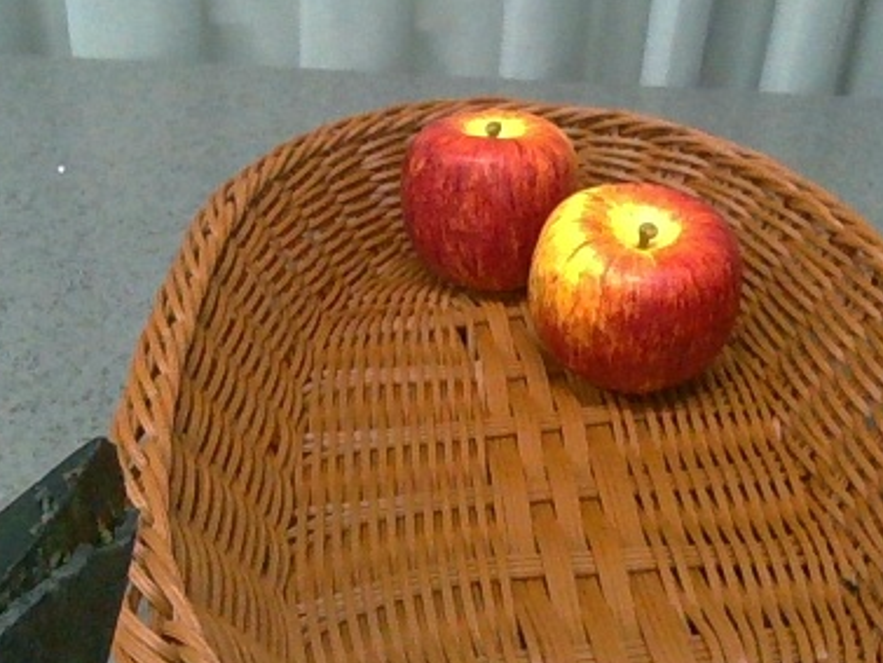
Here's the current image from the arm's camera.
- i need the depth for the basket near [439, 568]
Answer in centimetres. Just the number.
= 26.1
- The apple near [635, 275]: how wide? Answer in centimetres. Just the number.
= 6.7
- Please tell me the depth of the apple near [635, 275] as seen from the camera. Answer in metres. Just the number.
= 0.292
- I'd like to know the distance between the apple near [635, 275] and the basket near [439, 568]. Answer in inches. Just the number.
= 4.2
